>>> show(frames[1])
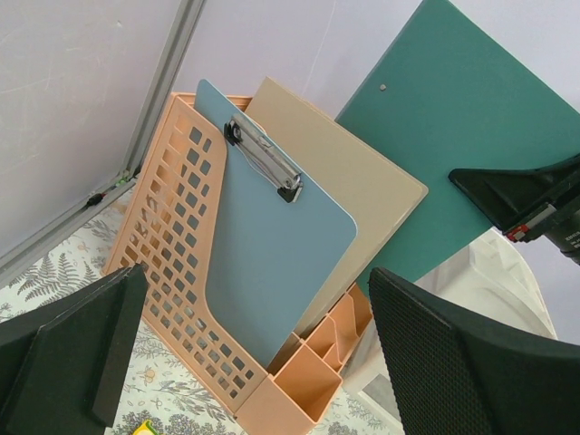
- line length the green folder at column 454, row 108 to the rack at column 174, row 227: 0.333 m
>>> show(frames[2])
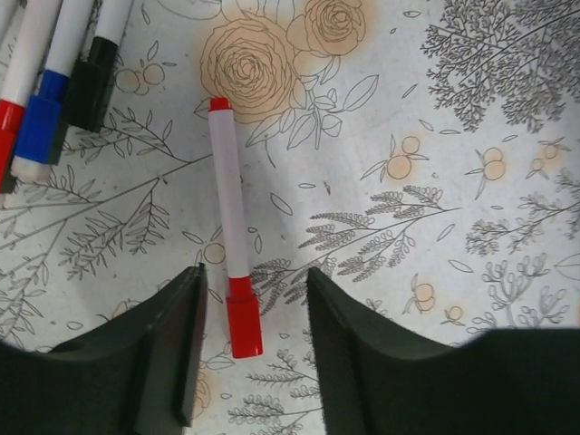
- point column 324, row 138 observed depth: 0.168 m
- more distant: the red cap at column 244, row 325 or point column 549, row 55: point column 549, row 55
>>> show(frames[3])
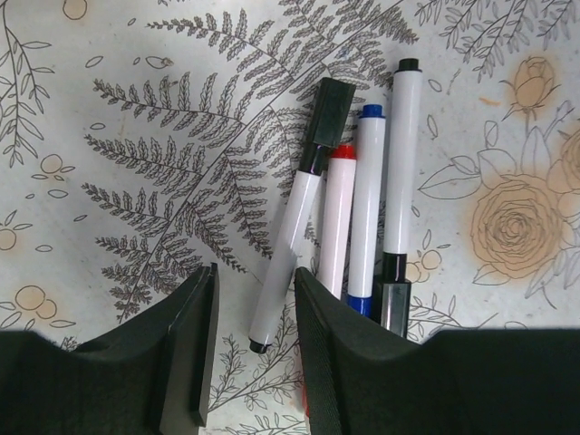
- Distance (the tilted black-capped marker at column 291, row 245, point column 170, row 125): 0.063 m
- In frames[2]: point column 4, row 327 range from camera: 0.147 m
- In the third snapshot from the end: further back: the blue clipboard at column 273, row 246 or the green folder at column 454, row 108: the green folder
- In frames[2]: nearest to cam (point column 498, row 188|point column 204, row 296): point column 204, row 296
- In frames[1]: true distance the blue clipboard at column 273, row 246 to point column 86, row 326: 0.268 m
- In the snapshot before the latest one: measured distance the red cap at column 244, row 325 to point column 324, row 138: 0.085 m
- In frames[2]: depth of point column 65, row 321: 0.152 m
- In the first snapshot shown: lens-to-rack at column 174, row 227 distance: 0.429 m
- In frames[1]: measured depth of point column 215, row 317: 0.448 m
